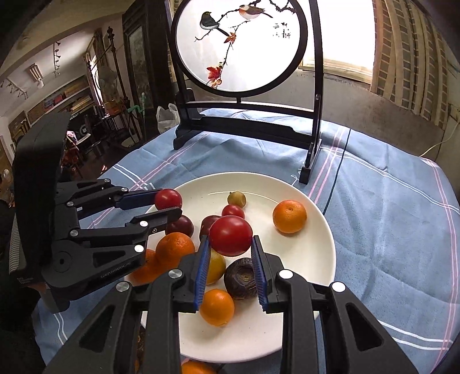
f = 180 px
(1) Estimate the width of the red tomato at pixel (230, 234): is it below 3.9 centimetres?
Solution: yes
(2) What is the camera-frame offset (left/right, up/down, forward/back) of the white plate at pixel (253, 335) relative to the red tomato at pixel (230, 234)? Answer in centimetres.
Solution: 2.2 right, then 11.2 down, then 2.3 forward
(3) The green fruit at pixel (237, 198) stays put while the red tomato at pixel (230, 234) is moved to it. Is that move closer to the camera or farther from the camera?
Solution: farther
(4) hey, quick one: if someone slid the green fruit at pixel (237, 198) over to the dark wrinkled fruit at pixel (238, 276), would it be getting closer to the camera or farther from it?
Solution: closer
